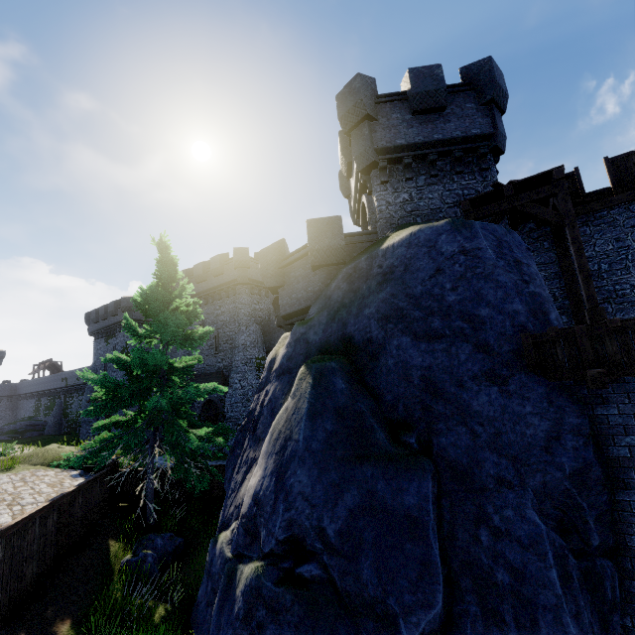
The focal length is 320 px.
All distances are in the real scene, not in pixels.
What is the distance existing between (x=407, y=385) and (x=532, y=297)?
148 inches

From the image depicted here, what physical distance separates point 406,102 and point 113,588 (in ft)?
61.0

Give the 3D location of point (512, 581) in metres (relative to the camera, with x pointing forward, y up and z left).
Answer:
(5.09, -4.24, -3.13)

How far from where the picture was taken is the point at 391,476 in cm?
609

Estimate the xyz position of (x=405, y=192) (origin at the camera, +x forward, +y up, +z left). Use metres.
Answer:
(12.88, 5.05, -3.56)

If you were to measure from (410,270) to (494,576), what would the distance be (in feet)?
22.3

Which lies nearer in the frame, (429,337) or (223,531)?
(429,337)

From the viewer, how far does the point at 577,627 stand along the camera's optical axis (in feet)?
15.5

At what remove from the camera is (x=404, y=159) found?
503 inches

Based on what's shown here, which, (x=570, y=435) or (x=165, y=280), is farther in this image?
(x=165, y=280)

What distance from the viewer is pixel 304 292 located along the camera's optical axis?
43.0 feet

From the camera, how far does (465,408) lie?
257 inches

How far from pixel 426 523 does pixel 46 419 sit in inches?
2980

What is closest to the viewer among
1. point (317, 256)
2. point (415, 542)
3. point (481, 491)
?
point (415, 542)

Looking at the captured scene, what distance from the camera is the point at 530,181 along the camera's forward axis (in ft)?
33.4

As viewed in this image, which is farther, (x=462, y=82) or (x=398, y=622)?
(x=462, y=82)

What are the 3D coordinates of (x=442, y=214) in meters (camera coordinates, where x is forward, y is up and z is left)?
(12.59, 4.07, -4.94)

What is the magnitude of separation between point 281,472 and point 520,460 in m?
4.61

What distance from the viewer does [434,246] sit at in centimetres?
891

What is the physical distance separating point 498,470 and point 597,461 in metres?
1.78

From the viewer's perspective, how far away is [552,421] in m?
6.12

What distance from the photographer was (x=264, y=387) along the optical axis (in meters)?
10.6

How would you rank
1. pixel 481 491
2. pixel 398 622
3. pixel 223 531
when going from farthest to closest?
pixel 223 531 > pixel 481 491 > pixel 398 622
